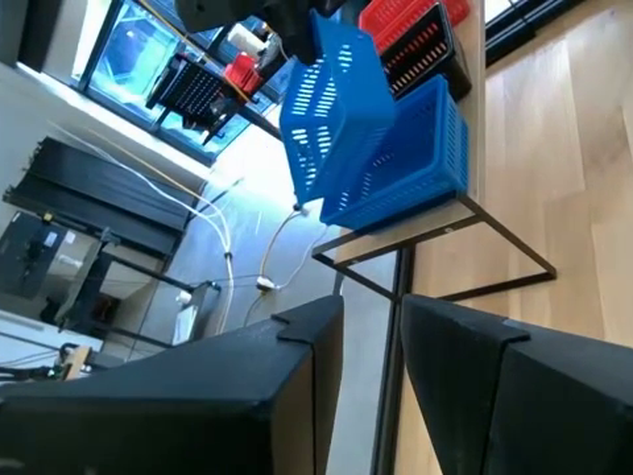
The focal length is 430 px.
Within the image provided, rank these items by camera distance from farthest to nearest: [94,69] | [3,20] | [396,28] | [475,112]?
[94,69] > [3,20] > [396,28] > [475,112]

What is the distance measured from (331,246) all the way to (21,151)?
2.758m

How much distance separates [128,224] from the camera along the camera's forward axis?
2690 mm

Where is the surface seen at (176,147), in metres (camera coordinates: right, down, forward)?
(-0.869, -0.560, 2.691)

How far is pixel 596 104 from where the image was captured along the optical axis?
50.8cm

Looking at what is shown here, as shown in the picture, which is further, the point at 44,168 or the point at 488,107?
the point at 44,168

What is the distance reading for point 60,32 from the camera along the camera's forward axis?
220.8 cm

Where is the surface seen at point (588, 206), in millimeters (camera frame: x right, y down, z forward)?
(300, -34, 454)

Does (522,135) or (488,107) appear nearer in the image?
(522,135)

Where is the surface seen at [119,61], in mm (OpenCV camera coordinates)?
(-1067, -955, 2357)

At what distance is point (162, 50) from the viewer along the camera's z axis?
2.311m

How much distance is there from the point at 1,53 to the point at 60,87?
0.382 metres

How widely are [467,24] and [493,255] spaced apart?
0.294 metres

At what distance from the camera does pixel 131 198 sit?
8.990 ft

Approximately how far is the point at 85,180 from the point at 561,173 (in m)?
2.741

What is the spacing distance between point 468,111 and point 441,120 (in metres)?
0.097

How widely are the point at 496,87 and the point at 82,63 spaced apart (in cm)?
234.3

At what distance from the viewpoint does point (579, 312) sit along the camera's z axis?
1.347ft

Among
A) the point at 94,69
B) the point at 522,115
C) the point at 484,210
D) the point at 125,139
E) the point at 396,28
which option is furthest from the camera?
the point at 125,139

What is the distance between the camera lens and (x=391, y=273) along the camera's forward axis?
63.6 centimetres

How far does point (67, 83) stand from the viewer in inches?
94.98

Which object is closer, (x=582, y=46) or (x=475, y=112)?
(x=475, y=112)

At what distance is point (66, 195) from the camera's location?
2573 millimetres
